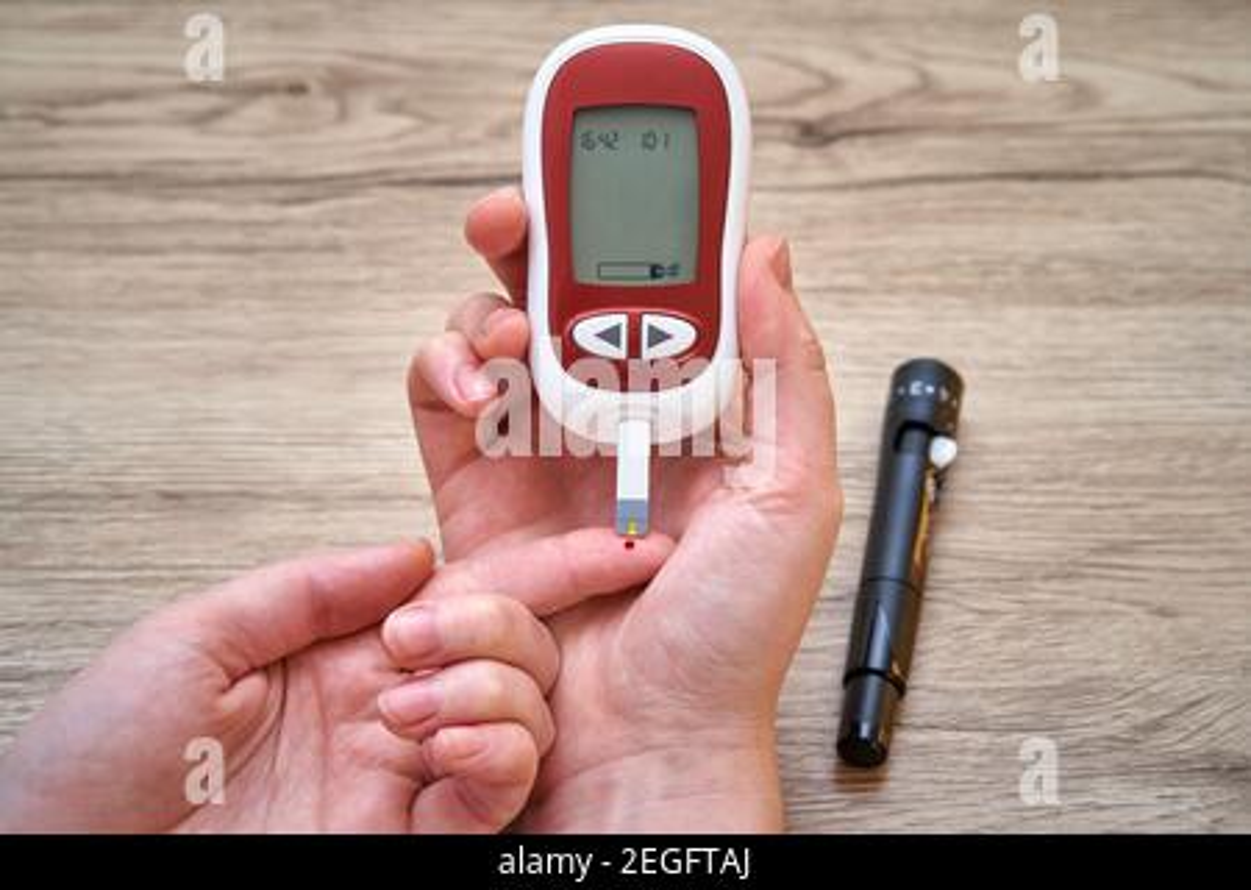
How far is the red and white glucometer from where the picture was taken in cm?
Around 44 cm
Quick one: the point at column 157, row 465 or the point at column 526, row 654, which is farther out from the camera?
The point at column 157, row 465
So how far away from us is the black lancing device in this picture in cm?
Around 46 cm
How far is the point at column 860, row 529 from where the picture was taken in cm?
Around 48 cm
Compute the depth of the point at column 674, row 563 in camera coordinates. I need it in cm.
Around 43 cm
